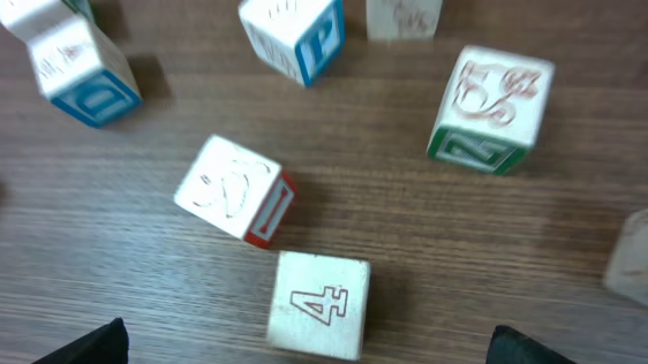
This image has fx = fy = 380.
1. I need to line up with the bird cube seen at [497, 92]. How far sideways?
Right: 6.3 centimeters.
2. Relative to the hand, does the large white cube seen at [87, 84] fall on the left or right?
Left.
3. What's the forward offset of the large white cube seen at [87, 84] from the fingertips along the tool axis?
About 9.5 centimeters.
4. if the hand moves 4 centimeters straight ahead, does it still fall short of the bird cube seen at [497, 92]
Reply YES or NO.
YES.
